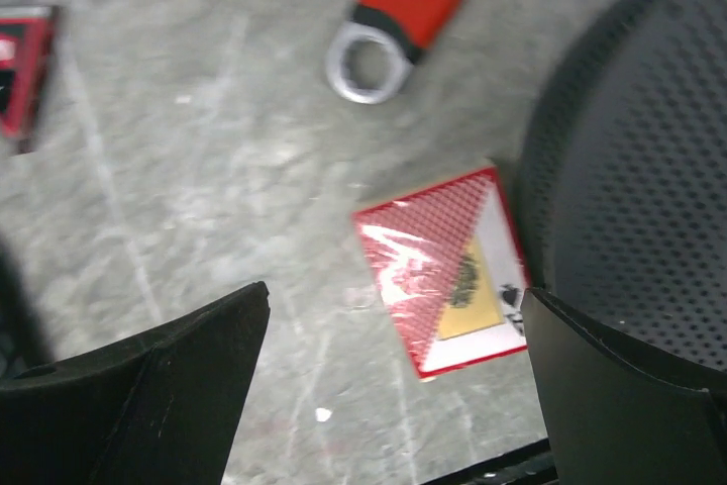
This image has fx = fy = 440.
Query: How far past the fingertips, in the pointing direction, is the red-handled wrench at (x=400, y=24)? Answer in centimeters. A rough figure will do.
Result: Roughly 9 cm
